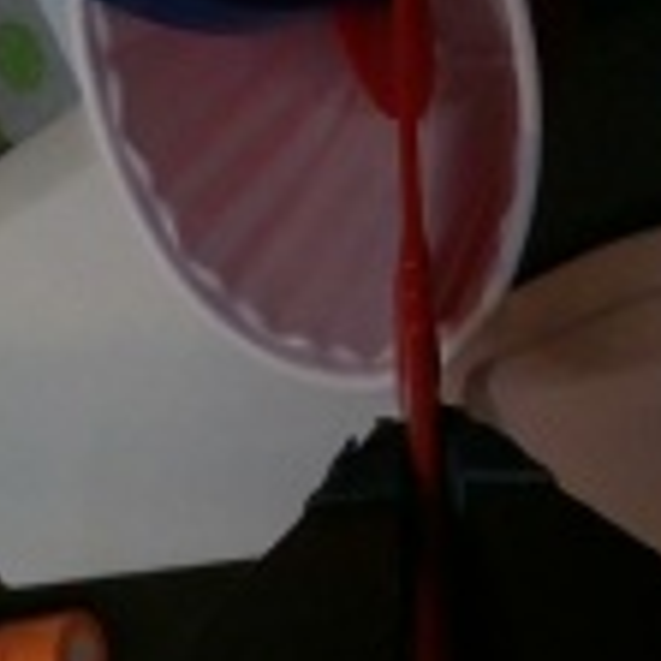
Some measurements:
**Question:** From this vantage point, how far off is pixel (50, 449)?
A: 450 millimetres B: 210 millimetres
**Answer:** A: 450 millimetres

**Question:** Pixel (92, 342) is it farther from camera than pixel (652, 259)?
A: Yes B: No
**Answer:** A: Yes

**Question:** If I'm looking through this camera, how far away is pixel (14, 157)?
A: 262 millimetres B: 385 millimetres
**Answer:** B: 385 millimetres

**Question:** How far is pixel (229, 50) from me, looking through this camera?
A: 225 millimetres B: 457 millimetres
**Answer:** A: 225 millimetres

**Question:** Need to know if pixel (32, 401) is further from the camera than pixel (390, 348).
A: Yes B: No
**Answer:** A: Yes

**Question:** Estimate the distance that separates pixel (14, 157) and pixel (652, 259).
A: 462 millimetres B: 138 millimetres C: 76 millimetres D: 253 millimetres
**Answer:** D: 253 millimetres

